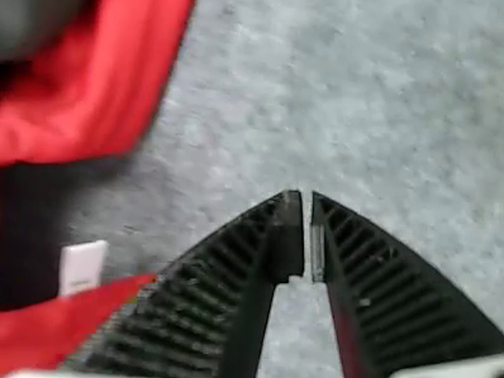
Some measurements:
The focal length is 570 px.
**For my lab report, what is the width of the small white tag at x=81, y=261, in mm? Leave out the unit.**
12

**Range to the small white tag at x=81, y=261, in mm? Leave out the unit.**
164

